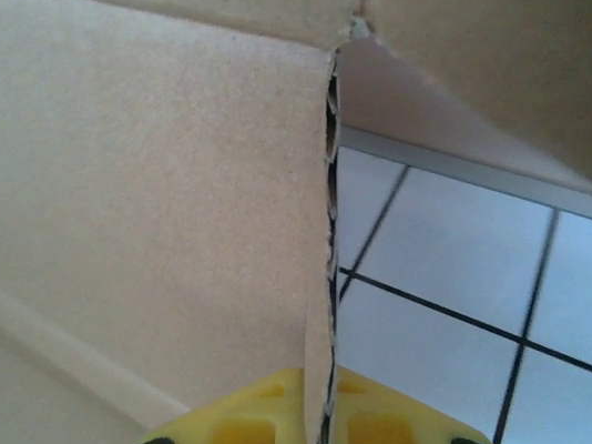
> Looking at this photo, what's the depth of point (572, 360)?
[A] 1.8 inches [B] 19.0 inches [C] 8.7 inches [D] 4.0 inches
C
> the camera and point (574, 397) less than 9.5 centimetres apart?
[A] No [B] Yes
A
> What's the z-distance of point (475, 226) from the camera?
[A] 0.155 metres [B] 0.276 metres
B
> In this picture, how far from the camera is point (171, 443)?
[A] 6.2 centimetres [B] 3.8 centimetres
A
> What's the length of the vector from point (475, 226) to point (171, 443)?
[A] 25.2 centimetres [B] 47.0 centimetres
A
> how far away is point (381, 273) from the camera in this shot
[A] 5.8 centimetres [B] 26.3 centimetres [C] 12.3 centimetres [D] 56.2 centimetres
B
